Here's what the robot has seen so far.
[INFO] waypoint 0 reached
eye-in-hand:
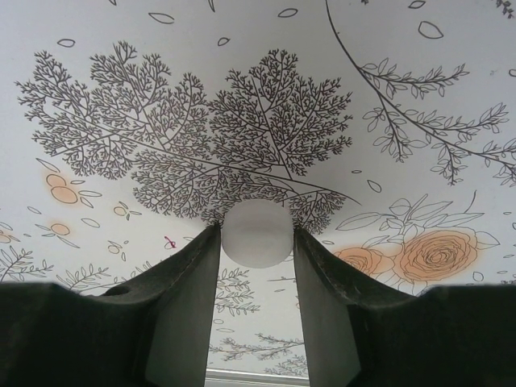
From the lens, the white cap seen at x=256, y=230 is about 138 mm away.
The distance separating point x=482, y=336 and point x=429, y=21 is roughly 96 mm.
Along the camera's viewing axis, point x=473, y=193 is 133 mm out.
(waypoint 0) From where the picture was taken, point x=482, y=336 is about 31 mm away.
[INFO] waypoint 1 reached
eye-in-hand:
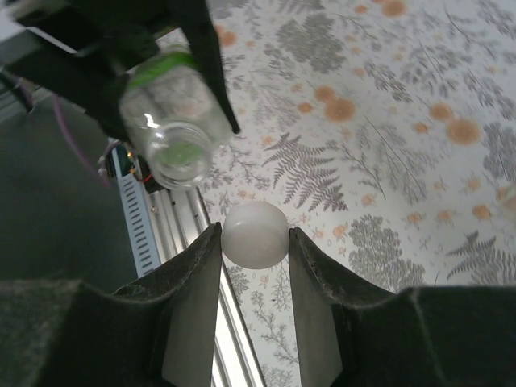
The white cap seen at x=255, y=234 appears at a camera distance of 138 mm.
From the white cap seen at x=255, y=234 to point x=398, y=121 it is 406 mm.
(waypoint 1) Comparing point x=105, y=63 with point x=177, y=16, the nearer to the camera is point x=177, y=16.
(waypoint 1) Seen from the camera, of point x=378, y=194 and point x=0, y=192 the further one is point x=0, y=192.
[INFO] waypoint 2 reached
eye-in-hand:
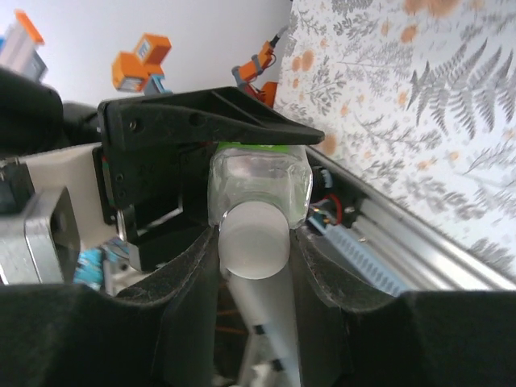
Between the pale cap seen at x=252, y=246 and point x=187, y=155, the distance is 102 mm.
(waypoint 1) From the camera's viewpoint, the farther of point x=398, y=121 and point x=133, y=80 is point x=398, y=121.
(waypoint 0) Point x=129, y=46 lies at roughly 101 mm from the camera.
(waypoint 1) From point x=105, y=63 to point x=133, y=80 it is 27 mm.
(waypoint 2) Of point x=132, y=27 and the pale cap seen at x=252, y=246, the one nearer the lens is the pale cap seen at x=252, y=246.
